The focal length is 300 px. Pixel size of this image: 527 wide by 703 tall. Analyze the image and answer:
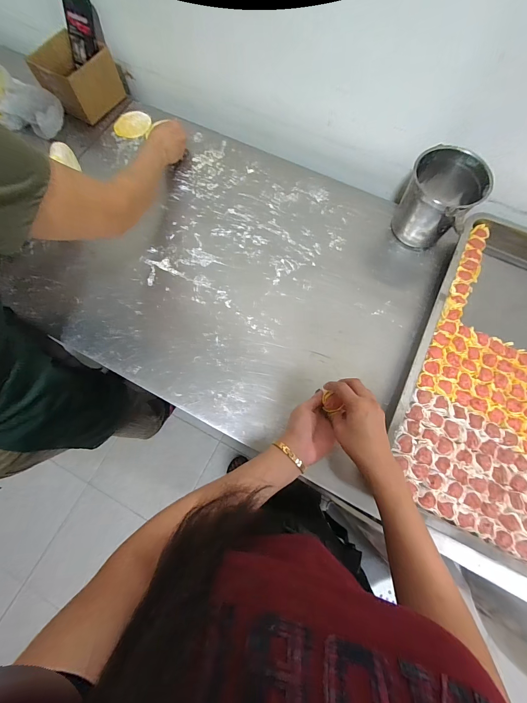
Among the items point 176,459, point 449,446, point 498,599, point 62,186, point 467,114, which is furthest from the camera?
point 176,459

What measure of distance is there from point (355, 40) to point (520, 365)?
2.140 feet

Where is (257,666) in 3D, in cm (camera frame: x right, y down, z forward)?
(-0.3, 16.2, 15.6)

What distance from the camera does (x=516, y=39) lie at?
464 millimetres

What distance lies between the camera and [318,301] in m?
0.60

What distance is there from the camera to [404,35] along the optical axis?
0.52m

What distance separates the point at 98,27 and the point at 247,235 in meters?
0.58

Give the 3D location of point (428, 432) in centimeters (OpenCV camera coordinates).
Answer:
(27.1, 13.2, 49.5)

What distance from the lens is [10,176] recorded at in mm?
334

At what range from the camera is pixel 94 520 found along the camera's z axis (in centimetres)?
118.8

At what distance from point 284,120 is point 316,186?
0.15 metres

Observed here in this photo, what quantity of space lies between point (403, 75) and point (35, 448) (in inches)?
37.33

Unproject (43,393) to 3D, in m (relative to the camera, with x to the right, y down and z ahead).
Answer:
(-0.374, 0.071, 0.514)

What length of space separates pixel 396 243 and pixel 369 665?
0.66m

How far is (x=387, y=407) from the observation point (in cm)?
54.4

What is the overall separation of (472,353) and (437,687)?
50.1 cm

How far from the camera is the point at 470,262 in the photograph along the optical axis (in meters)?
0.59

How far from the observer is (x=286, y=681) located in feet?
0.50

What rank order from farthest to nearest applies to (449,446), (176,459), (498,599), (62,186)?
(176,459) > (498,599) > (449,446) > (62,186)

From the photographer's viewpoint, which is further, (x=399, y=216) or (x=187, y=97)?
(x=187, y=97)

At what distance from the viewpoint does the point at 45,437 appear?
0.55 m

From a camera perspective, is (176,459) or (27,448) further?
(176,459)

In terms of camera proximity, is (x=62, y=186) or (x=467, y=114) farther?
(x=467, y=114)
